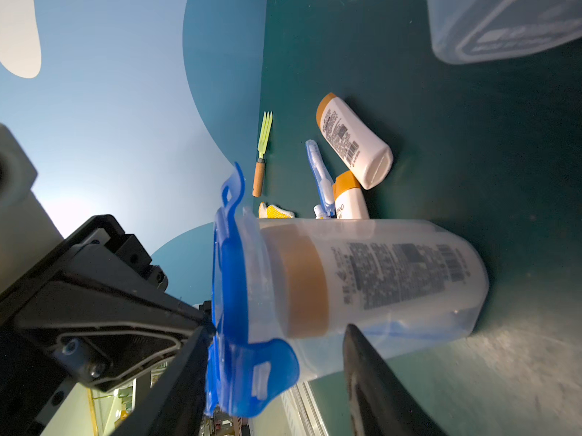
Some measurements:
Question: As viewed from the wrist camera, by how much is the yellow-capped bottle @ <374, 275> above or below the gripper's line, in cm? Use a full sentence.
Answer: Relative to where the jaws point in the wrist view, the yellow-capped bottle @ <374, 275> is 0.7 centimetres up.

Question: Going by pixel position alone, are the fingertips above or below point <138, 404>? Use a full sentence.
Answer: The fingertips appear above point <138, 404> in the image.

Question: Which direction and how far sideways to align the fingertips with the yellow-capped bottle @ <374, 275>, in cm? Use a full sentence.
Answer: Lining my fingers up with the yellow-capped bottle @ <374, 275> takes a sideways move of 4.9 centimetres right.

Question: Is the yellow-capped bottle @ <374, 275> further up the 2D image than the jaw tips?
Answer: Yes.

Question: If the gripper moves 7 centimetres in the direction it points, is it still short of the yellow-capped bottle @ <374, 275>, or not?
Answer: no

